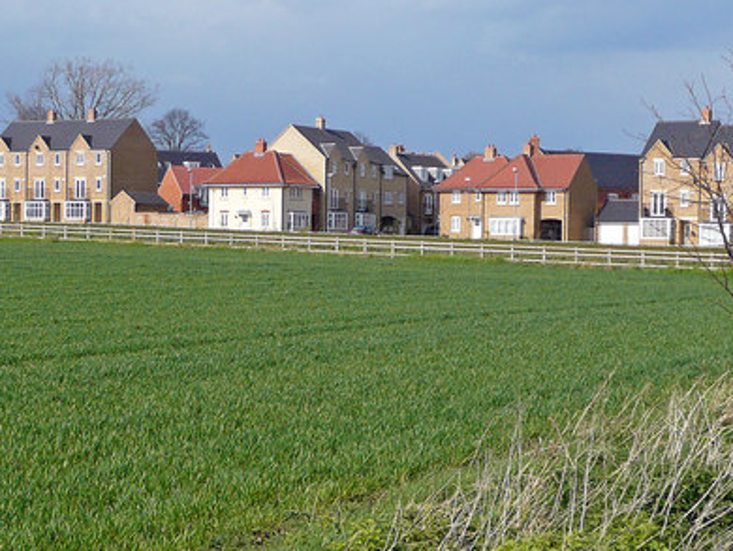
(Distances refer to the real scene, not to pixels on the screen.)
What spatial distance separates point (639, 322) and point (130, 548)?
21.8m

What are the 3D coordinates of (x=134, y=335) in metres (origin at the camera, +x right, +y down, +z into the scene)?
(-4.24, 1.10, 21.14)

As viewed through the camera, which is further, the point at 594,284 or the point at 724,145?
the point at 594,284

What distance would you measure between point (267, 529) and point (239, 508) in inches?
16.0

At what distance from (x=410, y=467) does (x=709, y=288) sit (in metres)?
33.8

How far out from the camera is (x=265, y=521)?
806 centimetres

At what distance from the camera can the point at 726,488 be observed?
773 cm

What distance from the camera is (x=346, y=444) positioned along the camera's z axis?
1084 cm

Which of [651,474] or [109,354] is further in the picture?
[109,354]

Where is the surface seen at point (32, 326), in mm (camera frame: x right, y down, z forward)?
(-6398, 975, 22151)

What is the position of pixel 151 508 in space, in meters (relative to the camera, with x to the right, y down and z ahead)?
(-1.51, 1.63, 8.07)

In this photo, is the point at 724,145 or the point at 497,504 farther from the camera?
the point at 724,145

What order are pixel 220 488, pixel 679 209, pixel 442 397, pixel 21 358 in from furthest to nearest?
pixel 679 209 → pixel 21 358 → pixel 442 397 → pixel 220 488

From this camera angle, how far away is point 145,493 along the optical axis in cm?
860

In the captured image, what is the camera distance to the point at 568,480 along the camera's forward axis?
7.71 metres

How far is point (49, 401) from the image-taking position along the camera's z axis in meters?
13.2

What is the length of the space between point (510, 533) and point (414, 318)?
20216 millimetres

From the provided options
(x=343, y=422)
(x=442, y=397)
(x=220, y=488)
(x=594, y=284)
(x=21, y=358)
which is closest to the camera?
(x=220, y=488)

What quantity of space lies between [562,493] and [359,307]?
71.4ft

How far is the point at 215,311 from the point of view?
87.7 feet

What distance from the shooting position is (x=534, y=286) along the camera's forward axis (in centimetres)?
3971

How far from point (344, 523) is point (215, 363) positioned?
9911mm

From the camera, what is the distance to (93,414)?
12.3m
